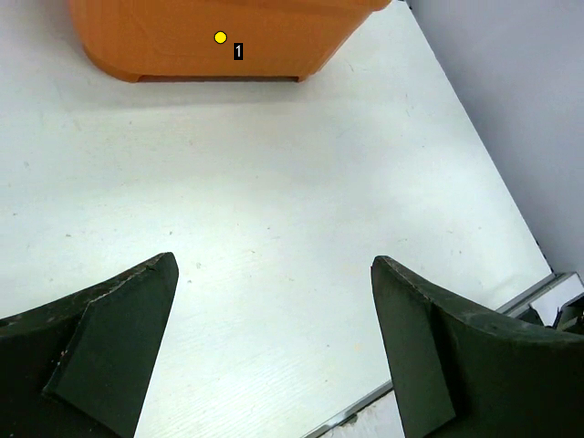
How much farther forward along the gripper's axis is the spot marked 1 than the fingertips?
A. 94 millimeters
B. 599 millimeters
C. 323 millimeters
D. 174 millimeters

C

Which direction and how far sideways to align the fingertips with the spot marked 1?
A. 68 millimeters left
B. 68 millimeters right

A

